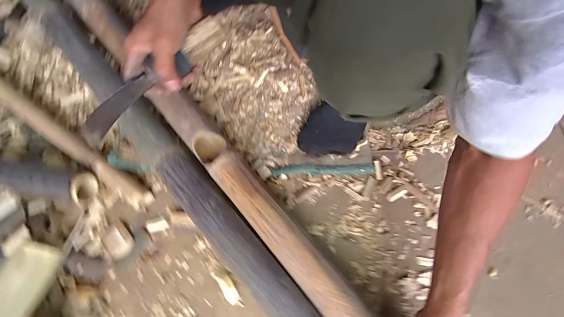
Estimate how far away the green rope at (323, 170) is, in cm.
55.6
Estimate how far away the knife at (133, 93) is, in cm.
38.7
